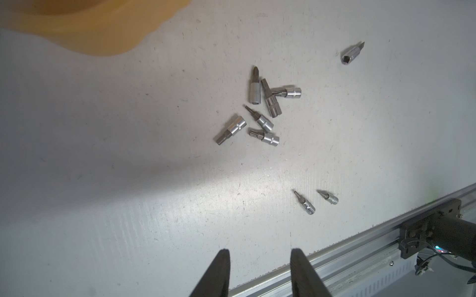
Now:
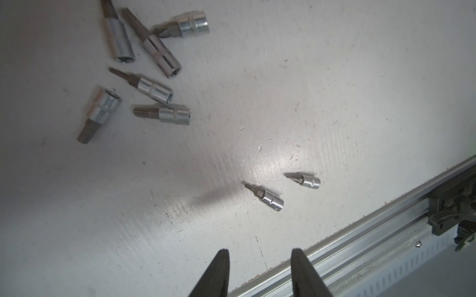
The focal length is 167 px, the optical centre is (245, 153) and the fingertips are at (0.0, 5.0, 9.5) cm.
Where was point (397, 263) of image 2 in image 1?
[377, 276]
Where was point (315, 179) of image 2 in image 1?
[335, 197]
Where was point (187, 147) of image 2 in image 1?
[268, 159]
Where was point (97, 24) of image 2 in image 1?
[245, 82]
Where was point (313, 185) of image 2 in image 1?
[334, 201]
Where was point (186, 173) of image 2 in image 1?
[262, 176]
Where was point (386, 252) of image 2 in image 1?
[370, 265]
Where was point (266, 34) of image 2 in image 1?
[323, 103]
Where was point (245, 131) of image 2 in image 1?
[301, 156]
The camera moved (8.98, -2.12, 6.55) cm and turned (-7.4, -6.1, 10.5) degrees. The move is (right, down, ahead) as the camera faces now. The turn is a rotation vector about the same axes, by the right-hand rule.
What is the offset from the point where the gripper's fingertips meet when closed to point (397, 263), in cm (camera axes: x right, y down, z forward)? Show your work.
Same point in image 1: (377, 276)
Lens distortion: small, but non-square pixels can throw off triangulation
Depth ≈ 22.6 cm
Right of the camera ≈ 20.7 cm
Down from the camera ≈ 14.0 cm
Offset = (right, down, depth) - fingertips = (20.7, 14.0, 22.6) - (0.0, 5.0, 9.5) = (20.7, 9.0, 13.1) cm
Between the fingers? no
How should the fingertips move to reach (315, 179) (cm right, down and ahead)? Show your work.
Same point in image 1: (335, 197)
Lens distortion: small
With the camera's turn undone = (335, 197) rotated by (7.4, 6.1, -10.5) degrees = (362, 157)
Disparity in x = 362 - 315 = 47 px
Pixels from centre = 362 - 245 = 117 px
Depth = (focal length · move right - pixels from centre · move ahead) / disparity = (167 · 8.98 - 117 · 6.55) / 47 = (1499.66 - 766.35) / 47 = 733.31 / 47 = 15.6 cm
Right of the camera ≈ 6.5 cm
Down from the camera ≈ 2.2 cm
Offset = (right, down, depth) - fingertips = (6.5, 2.2, 15.6) - (0.0, 5.0, 9.5) = (6.5, -2.8, 6.1) cm
Between the fingers? no
